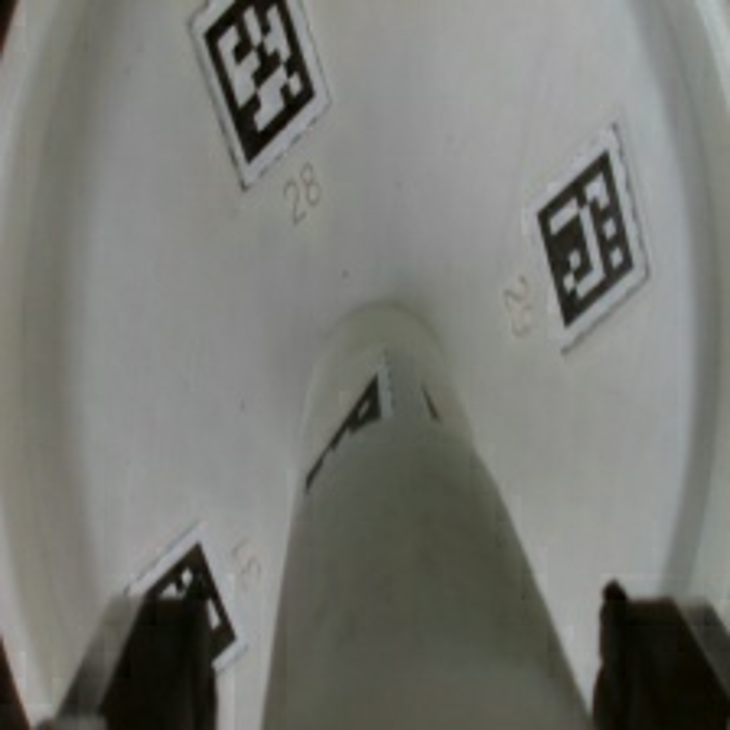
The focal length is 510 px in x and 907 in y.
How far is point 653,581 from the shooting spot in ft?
0.49

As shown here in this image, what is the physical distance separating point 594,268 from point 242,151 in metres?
0.09

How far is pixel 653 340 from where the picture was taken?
0.457 ft

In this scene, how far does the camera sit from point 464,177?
0.13m

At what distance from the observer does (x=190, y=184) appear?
13.1 centimetres

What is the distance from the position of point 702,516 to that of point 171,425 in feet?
0.48

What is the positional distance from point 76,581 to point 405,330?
9.9 cm

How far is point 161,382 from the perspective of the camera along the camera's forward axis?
138 mm

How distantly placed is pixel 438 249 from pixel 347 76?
34 mm

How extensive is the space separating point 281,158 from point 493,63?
0.06 m

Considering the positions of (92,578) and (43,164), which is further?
(92,578)

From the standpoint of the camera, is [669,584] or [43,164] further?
[669,584]

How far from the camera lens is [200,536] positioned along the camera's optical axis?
0.14 metres

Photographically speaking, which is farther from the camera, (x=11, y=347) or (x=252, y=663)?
(x=252, y=663)

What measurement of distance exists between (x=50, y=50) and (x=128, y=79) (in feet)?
0.05

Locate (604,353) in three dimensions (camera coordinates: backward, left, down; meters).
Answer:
(-0.139, -0.063, -0.001)

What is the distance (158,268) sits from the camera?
133mm

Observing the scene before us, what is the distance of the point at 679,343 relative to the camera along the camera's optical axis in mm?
139

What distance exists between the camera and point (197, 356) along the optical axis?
13.7cm

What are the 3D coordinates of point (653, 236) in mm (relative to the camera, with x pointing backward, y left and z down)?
(-135, -74, -18)

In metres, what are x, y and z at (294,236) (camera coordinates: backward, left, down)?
(-0.134, 0.020, -0.018)
